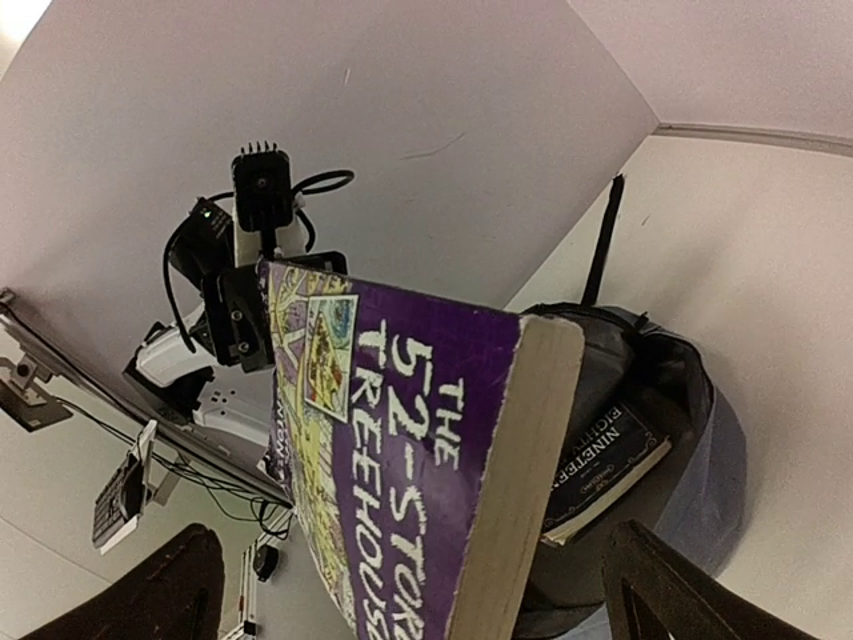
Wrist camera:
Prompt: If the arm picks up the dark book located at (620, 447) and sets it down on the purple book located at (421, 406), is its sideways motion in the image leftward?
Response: yes

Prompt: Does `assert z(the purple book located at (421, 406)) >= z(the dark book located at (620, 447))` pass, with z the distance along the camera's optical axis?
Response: no

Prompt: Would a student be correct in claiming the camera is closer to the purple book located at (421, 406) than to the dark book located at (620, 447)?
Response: yes

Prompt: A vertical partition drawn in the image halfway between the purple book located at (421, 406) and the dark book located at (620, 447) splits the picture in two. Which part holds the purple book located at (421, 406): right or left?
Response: left

